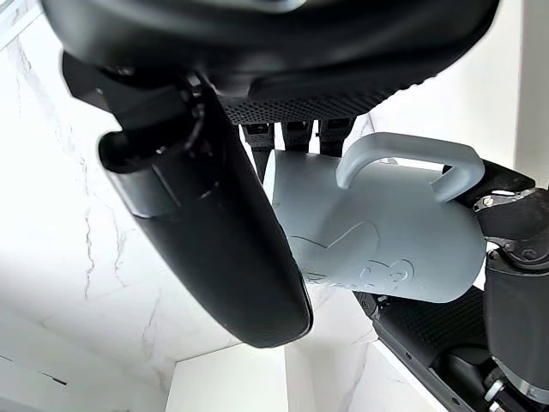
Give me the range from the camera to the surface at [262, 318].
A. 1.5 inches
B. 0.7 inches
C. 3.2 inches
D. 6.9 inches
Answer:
C.
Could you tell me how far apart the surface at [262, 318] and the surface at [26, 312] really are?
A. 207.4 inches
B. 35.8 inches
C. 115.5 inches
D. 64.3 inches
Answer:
D.
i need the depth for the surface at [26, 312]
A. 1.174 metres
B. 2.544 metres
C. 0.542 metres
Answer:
A.
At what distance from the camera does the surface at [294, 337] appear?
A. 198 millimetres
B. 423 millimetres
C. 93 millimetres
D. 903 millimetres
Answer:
C.
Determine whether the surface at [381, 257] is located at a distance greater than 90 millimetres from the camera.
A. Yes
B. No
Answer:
A.
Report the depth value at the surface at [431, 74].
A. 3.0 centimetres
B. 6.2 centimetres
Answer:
B.
